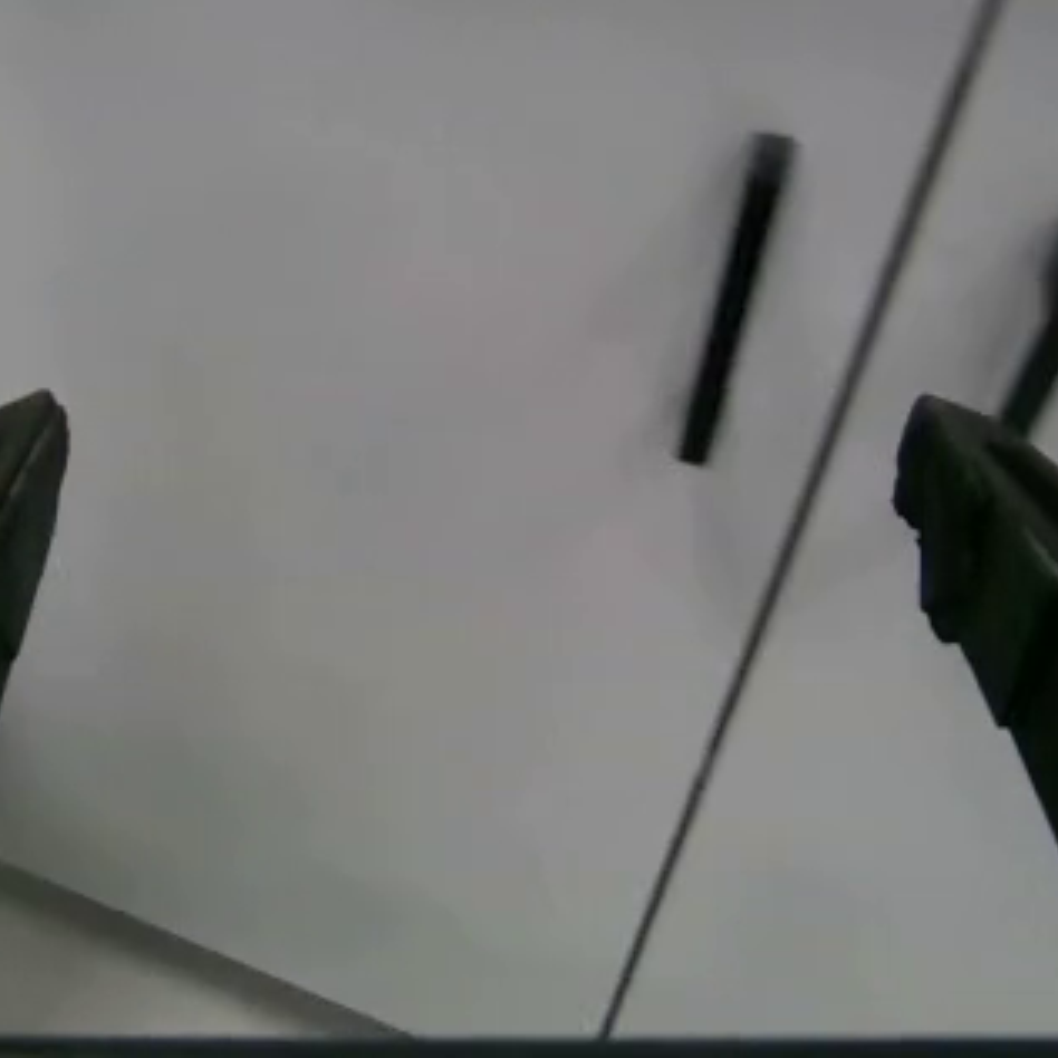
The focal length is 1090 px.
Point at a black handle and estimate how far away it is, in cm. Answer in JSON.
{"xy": [771, 148], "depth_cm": 28.7}
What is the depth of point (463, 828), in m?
0.536
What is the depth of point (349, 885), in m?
0.607
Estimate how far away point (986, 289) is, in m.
0.300
